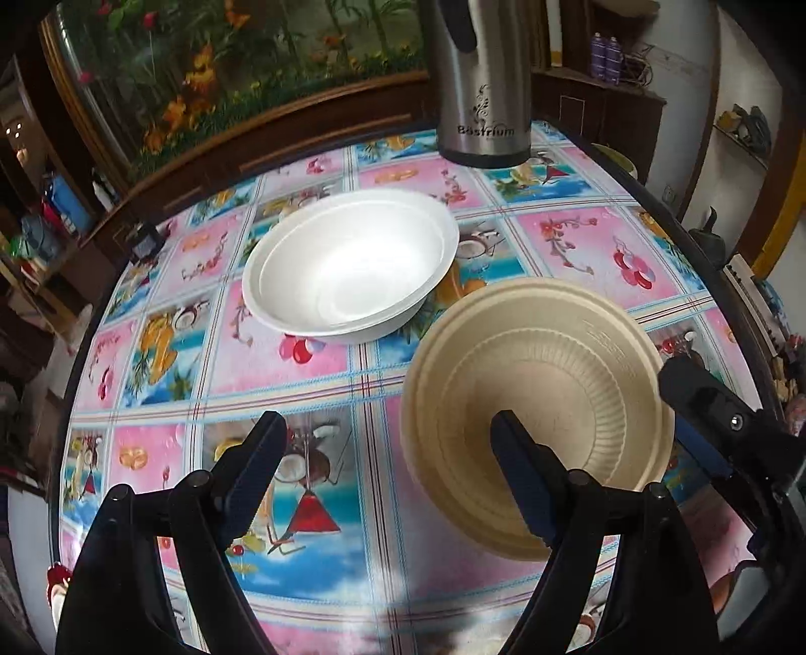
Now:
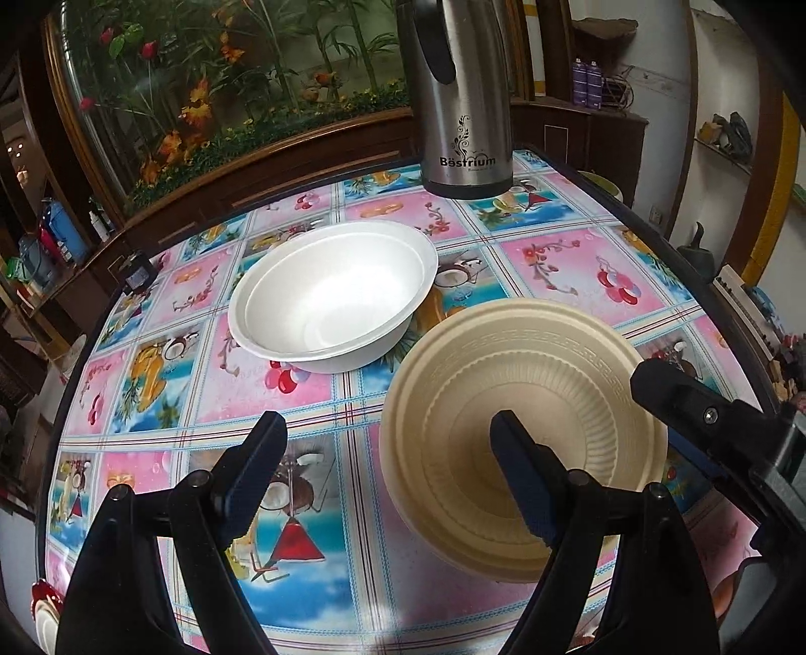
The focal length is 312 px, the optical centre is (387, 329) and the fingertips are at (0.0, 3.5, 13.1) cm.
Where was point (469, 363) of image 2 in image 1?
[487, 338]
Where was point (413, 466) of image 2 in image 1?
[430, 441]
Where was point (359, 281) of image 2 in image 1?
[374, 250]
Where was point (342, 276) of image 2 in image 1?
[356, 245]
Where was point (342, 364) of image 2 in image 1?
[359, 336]
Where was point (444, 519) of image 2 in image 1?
[458, 493]
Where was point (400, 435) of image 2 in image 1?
[419, 412]
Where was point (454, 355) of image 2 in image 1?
[473, 332]
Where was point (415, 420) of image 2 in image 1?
[434, 397]
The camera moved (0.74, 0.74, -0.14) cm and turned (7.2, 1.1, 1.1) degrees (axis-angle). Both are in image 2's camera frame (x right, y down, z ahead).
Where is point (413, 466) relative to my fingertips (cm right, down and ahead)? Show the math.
Same point in image 1: (430, 441)
Lens distortion: too large to triangulate
Depth by eye ≈ 13.5 cm
Right of the camera ≈ 1.2 cm
Down from the camera ≈ 6.4 cm
Offset = (right, down, depth) - fingertips = (1.2, 6.4, 13.5) - (0.0, 3.5, 13.1) = (1.2, 2.9, 0.4) cm
Between the fingers? no
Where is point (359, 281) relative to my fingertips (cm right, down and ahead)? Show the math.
Same point in image 1: (374, 250)
Lens distortion: too large to triangulate
Depth by eye ≈ 26.1 cm
Right of the camera = (x - centre x) · depth / focal length = (359 - 387) · 26.1 / 312 = -2.3 cm
Down from the camera = (y - centre y) · depth / focal length = (281 - 329) · 26.1 / 312 = -4.0 cm
Offset = (right, down, depth) - fingertips = (-2.3, -4.0, 26.1) - (0.0, 3.5, 13.1) = (-2.3, -7.5, 13.0) cm
Between the fingers? no
